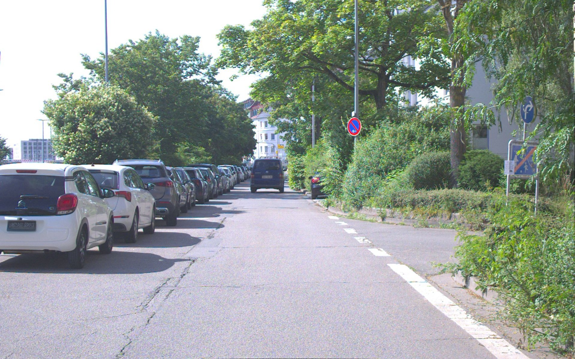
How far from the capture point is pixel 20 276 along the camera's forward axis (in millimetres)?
13821

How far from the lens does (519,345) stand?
8.68 metres

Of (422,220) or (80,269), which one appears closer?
(80,269)

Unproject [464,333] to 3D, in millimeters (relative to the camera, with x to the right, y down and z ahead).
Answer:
(1605, 1404, 9194)

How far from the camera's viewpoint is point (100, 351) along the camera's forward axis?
8.24m

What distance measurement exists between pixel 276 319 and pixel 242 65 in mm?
28052

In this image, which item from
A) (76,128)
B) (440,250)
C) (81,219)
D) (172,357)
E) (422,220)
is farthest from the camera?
(76,128)

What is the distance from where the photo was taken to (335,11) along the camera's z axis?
121 ft

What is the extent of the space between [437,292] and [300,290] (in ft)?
5.42

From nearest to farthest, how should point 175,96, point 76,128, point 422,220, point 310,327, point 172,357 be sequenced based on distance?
1. point 172,357
2. point 310,327
3. point 422,220
4. point 76,128
5. point 175,96

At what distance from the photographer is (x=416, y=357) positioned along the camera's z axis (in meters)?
8.07

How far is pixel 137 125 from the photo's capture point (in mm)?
33376

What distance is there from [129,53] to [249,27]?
14.8 metres

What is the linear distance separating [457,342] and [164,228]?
16.0 metres

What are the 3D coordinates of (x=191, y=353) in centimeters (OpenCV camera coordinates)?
(-75, 141, 821)

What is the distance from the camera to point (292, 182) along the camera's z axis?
188 feet

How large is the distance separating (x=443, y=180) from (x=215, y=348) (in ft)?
65.6

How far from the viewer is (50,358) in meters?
8.03

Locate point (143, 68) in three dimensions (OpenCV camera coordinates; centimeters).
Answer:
(-699, -523, 5032)

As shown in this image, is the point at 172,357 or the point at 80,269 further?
the point at 80,269

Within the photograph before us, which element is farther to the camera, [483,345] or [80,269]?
[80,269]

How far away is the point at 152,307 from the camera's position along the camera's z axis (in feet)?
35.5

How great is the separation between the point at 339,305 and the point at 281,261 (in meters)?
5.03
